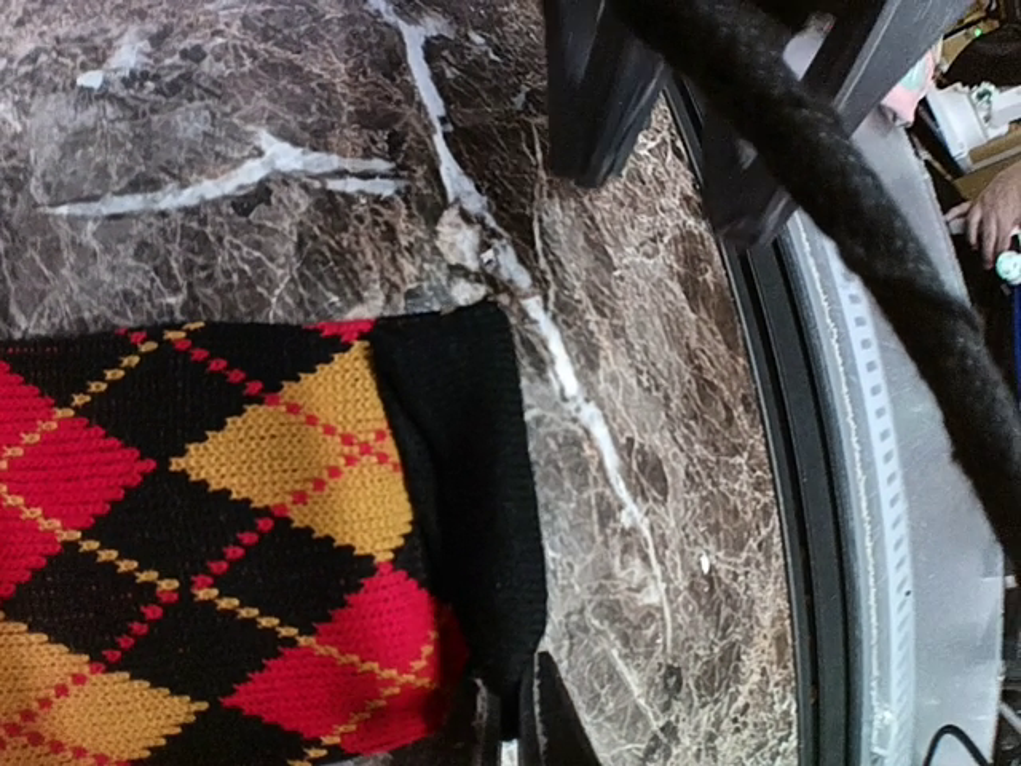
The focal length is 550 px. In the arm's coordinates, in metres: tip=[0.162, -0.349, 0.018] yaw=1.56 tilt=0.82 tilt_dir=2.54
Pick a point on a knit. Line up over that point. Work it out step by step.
Knit: pixel (220, 597)
Spot straight below the gripper: (490, 667)
Gap right in the image: about -0.051 m
Gap up in the image: about 0.017 m
Image right, in the arm's axes = (cos(yaw), sin(yaw)) = (cos(1.56), sin(1.56)) = (0.011, 1.000)
Image up, in the arm's axes = (-sin(yaw), cos(yaw)) = (-1.000, 0.011)
Move = gap right * image right + gap up * image up = -0.051 * (0.011, 1.000) + 0.017 * (-1.000, 0.011) = (-0.018, -0.051) m
Goal = tip + move = (0.162, -0.349) + (-0.018, -0.051) = (0.144, -0.400) m
Length of the move = sqrt((-0.018)^2 + (-0.051)^2) = 0.054 m
Lined up to begin with (within 0.02 m)? 0.054 >= 0.02, so no
